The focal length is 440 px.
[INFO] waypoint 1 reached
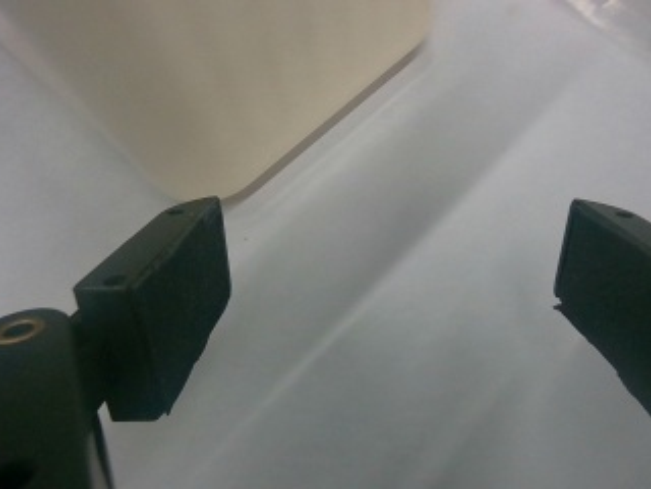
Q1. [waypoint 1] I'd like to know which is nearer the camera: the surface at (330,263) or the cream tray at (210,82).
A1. cream tray at (210,82)

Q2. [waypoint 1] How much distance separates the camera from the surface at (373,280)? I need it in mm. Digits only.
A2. 132

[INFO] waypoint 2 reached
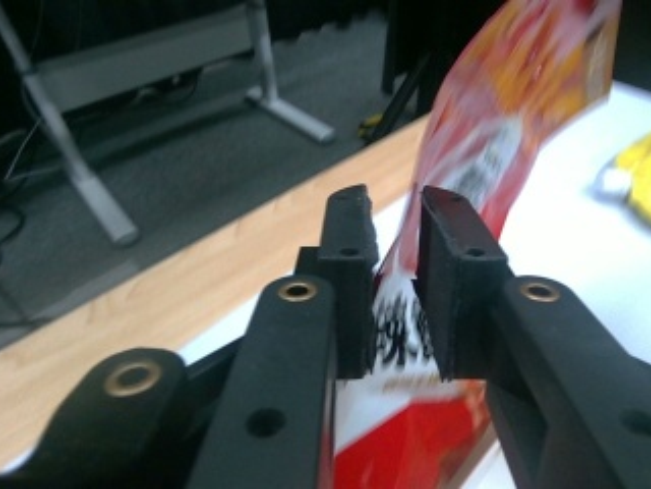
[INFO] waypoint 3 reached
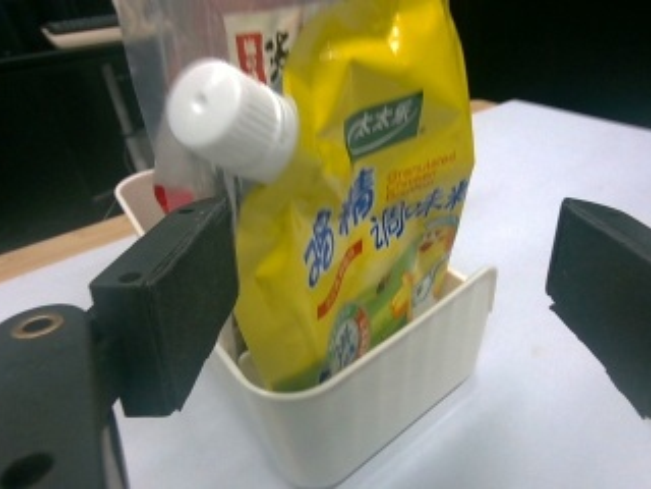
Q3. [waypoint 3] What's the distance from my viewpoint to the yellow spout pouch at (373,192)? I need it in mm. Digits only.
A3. 165

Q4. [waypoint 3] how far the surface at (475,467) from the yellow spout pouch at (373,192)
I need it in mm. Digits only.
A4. 149

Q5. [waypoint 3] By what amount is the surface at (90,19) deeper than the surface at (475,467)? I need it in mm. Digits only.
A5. 1117

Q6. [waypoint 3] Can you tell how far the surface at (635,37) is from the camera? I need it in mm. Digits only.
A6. 676

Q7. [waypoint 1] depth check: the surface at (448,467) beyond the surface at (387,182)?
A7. nope

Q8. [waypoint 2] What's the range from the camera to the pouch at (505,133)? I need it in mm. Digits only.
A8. 135

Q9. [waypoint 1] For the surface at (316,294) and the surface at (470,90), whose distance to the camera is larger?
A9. surface at (470,90)

